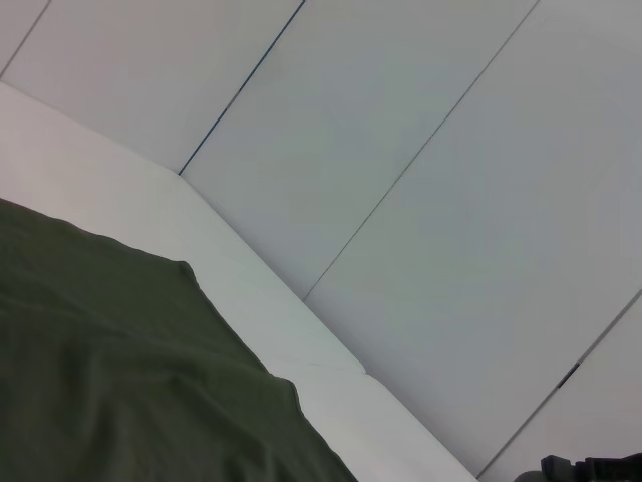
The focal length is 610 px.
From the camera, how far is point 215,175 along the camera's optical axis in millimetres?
1201

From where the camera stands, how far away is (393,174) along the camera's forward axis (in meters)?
1.024

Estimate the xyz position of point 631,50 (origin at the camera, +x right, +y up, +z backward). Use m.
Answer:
(0.457, 0.281, -0.889)

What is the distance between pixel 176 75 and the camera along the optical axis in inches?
43.37

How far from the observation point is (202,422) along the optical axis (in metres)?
0.448

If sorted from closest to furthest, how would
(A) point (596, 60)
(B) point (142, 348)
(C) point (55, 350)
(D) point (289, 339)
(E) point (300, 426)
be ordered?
(C) point (55, 350) → (B) point (142, 348) → (E) point (300, 426) → (D) point (289, 339) → (A) point (596, 60)

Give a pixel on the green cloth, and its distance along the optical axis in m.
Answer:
(121, 382), 0.421 m

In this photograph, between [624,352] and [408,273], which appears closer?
[624,352]

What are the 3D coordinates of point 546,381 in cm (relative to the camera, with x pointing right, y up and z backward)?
(31.7, -18.5, -84.2)

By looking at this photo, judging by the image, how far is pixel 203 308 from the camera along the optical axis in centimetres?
66.0

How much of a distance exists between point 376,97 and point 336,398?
0.571 m

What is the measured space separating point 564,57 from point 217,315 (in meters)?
0.660

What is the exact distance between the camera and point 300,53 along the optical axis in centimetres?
116.6

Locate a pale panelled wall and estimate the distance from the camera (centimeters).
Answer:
[451,201], 96.7 centimeters

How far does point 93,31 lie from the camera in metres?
0.959

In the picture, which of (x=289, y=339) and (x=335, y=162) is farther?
(x=335, y=162)

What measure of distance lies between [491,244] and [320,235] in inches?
11.50

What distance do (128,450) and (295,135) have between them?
841 mm

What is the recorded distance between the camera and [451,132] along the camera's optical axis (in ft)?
3.260
